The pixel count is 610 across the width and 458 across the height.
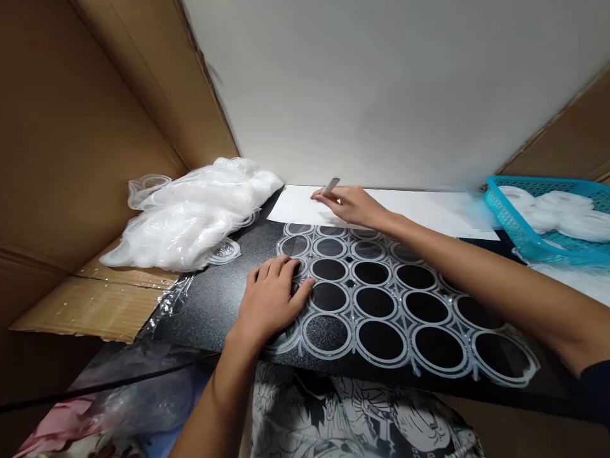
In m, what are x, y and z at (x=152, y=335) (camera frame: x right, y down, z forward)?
(-0.225, 0.208, 0.292)

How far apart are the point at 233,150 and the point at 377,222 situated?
1.364ft

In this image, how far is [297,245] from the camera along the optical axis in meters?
0.41

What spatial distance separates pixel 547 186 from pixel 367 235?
0.43m

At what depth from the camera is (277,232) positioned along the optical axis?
1.421 feet

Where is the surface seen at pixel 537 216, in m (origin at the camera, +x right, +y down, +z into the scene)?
(0.455, -0.034, 0.401)

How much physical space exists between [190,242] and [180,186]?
141 millimetres

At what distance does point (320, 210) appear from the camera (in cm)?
48.8

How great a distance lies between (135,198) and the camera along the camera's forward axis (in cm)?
40.8

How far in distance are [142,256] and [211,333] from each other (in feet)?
0.68

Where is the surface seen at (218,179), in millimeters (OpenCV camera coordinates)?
(-198, -152, 444)

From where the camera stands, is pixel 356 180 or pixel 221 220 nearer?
pixel 221 220

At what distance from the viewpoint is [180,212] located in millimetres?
373

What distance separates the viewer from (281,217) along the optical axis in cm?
46.5

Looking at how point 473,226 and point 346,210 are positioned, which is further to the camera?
point 473,226

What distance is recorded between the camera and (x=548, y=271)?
1.060ft

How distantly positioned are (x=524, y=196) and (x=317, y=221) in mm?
447

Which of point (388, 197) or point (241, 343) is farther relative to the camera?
point (388, 197)

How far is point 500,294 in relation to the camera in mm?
215

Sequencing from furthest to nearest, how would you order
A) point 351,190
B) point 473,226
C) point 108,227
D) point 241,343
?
1. point 473,226
2. point 108,227
3. point 351,190
4. point 241,343

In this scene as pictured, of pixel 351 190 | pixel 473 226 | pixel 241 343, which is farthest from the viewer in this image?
pixel 473 226

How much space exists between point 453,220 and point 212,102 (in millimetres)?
615

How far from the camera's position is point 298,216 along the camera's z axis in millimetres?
469
